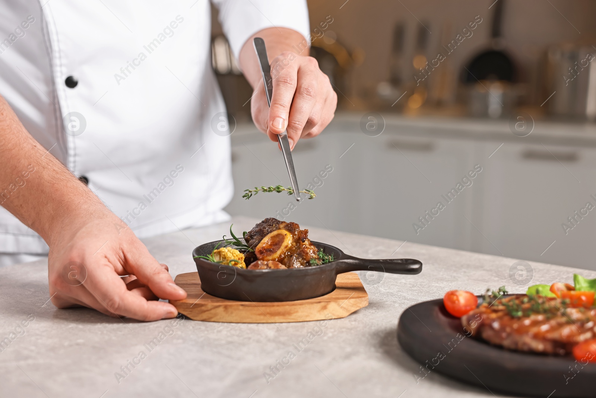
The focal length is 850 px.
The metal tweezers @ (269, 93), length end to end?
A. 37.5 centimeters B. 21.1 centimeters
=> B
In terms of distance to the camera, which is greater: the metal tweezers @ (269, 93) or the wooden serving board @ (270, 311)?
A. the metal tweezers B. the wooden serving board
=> A
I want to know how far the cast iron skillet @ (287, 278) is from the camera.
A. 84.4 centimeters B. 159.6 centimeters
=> A
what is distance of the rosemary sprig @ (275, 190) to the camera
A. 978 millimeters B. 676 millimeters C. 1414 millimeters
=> A
